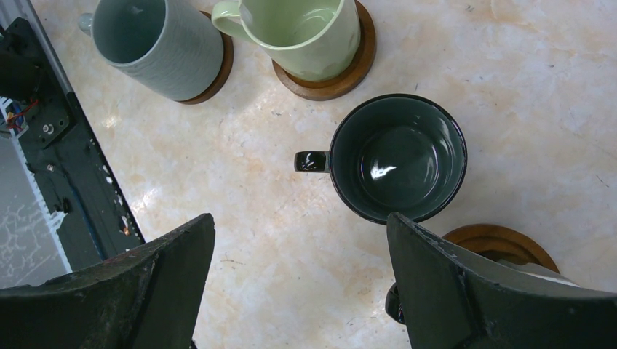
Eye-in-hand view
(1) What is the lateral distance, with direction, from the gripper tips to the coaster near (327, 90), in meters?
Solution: 0.023 m right.
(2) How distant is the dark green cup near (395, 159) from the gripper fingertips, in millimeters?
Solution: 168 mm.
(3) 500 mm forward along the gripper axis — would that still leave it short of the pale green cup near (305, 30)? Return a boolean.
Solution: False
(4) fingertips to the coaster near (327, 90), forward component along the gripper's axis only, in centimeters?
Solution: 18.9 cm.
